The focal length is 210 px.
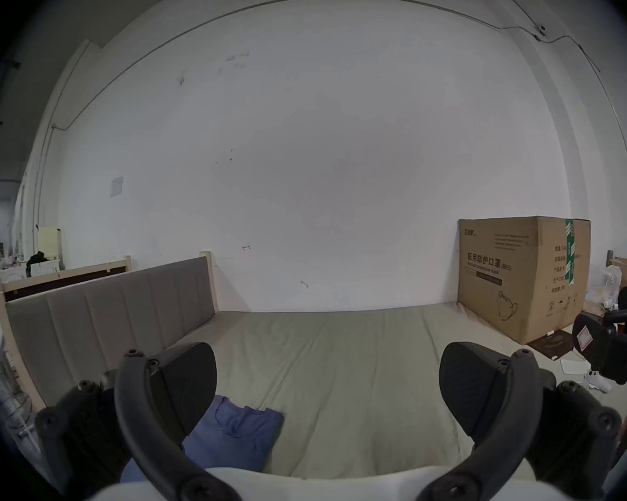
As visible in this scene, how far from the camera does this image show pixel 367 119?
3.365 feet

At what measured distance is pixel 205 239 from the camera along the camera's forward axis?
1.21m

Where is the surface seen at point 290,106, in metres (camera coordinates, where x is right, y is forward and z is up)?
(-0.150, 1.069, 0.869)

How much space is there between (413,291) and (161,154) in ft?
6.48

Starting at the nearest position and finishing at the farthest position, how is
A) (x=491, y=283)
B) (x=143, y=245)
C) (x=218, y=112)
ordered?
1. (x=491, y=283)
2. (x=218, y=112)
3. (x=143, y=245)

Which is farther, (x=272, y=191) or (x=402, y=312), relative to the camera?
(x=272, y=191)

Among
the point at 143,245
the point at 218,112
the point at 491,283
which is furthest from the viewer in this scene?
the point at 143,245

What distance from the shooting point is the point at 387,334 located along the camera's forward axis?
81.0 centimetres

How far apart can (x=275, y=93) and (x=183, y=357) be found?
1.45m

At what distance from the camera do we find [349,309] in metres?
1.15

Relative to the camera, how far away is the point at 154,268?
763 mm

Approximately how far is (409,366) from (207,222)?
4.216 ft

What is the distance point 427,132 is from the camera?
3.233 feet

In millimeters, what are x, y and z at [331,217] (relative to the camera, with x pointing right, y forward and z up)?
(95, 1112, 178)

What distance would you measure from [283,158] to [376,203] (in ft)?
1.91

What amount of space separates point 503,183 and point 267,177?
4.922 ft

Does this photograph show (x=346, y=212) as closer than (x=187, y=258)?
Yes

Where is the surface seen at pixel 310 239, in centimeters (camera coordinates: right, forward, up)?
(-1.9, 113.7, 6.2)

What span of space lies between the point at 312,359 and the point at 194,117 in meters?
1.65

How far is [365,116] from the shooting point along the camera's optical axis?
102.6 cm

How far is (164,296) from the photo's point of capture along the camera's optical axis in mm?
778

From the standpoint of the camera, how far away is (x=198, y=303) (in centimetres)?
102.0

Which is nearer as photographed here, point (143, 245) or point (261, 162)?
point (261, 162)
